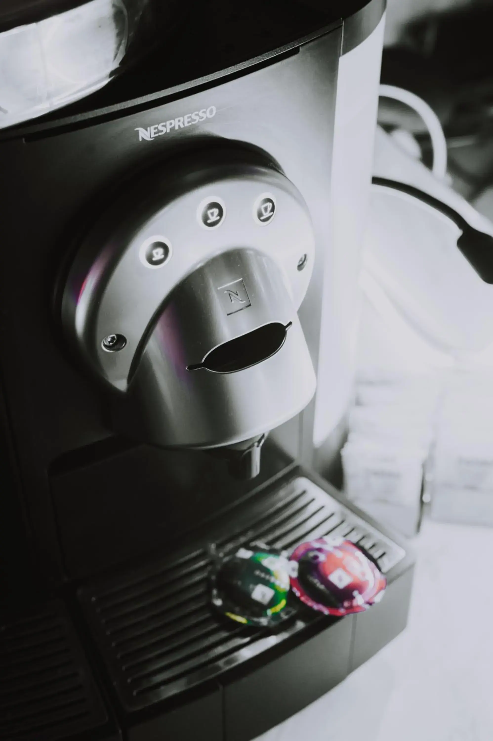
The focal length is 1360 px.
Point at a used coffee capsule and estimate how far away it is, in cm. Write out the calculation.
Location: (335, 576)
Opposite edges: (290, 560), (382, 594)
Apparent span = sqrt((382 - 290)^2 + (594 - 560)^2) = 98 px
True span ≈ 4.6 cm
Distance = focal length * true span / apparent span = 1360 * 4.6 / 98 = 63.8 cm
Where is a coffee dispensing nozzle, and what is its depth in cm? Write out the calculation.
Location: (199, 307)
Opposite edges: (195, 447), (206, 153)
Apparent span = sqrt((206 - 195)^2 + (447 - 153)^2) = 294 px
True span ≈ 12.0 cm
Distance = focal length * true span / apparent span = 1360 * 12.0 / 294 = 55.5 cm
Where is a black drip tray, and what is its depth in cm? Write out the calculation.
Location: (176, 599)
Opposite edges: (105, 663), (350, 510)
Apparent span = sqrt((350 - 105)^2 + (663 - 510)^2) = 289 px
True span ≈ 13.3 cm
Distance = focal length * true span / apparent span = 1360 * 13.3 / 289 = 62.6 cm
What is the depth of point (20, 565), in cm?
62.6
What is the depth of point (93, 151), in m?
0.535
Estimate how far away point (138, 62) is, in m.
0.564
